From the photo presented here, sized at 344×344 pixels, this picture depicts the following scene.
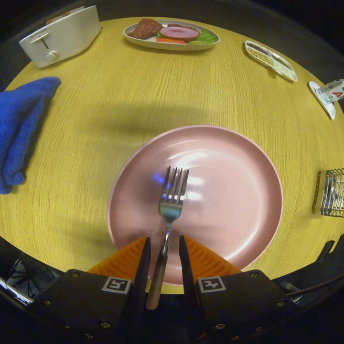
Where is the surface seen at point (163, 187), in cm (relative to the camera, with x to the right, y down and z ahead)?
(-0.9, 2.0, 16.6)

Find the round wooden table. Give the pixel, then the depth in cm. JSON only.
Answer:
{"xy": [125, 95], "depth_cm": 18.7}

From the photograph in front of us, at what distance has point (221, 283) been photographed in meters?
0.059

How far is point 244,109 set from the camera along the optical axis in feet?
0.672

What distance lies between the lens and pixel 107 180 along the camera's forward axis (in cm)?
17.3

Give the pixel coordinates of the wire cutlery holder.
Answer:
[337, 193]

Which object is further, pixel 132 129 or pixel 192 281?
pixel 132 129

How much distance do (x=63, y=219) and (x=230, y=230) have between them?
216 mm

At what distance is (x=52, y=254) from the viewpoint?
0.489 feet

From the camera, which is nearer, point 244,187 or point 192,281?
point 192,281

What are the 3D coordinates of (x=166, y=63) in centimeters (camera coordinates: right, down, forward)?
(-0.7, -20.8, 20.1)

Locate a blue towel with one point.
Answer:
(3, 133)

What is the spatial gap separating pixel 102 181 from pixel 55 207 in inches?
3.28

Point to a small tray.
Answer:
(271, 60)

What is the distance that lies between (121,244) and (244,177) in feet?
0.548

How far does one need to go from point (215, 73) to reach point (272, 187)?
0.740 ft

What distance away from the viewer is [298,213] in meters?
0.200

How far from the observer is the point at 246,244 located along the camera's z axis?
170 millimetres

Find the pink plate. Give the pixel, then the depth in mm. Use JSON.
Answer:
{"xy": [240, 162], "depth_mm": 177}

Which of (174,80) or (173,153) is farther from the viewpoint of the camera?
(174,80)

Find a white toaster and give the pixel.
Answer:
[60,35]

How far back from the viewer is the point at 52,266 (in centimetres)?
14.5

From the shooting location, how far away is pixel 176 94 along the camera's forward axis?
194 millimetres
